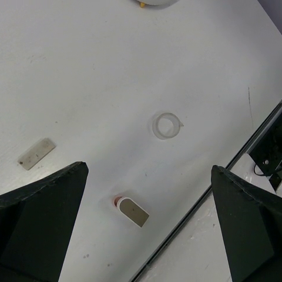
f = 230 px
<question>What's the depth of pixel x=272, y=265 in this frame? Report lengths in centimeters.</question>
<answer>7cm</answer>
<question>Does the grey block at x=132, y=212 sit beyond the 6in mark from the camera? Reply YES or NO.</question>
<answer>YES</answer>
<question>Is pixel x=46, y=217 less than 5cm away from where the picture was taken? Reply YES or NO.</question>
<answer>NO</answer>
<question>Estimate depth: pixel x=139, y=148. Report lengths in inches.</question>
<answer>17in</answer>
